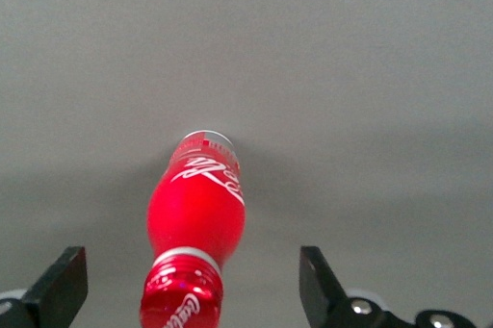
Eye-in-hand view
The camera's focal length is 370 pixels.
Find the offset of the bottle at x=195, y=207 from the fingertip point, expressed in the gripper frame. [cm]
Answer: Right by 0.2cm, up by 1.6cm, forward by 1.3cm.
